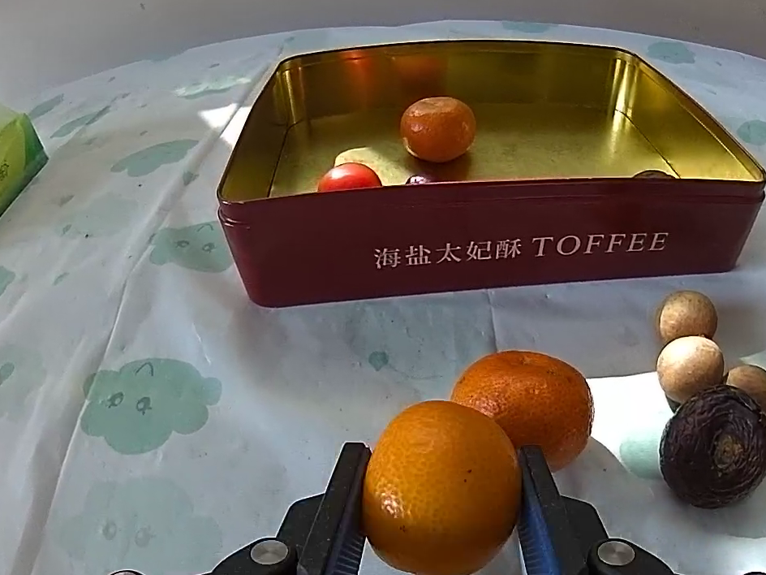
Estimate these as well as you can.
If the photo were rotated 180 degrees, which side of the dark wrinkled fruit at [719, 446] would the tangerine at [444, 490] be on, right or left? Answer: right
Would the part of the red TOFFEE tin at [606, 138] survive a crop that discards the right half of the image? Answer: no
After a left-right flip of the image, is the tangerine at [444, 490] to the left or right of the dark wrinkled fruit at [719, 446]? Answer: right
